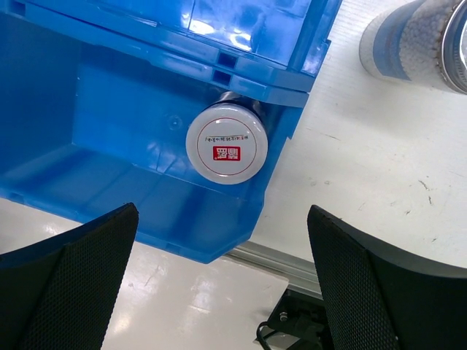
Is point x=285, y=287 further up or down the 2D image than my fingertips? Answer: down
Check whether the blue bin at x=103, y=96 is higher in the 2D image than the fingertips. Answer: yes
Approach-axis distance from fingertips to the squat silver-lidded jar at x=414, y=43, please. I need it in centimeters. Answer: 8.4cm
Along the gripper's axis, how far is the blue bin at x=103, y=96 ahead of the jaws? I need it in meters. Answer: 0.175m
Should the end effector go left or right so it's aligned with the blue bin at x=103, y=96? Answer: left
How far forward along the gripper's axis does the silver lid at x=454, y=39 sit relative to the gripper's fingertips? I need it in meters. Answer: 0.053m
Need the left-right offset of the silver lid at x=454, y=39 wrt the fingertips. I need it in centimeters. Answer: right by 10.9cm
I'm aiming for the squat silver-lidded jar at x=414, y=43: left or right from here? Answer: right
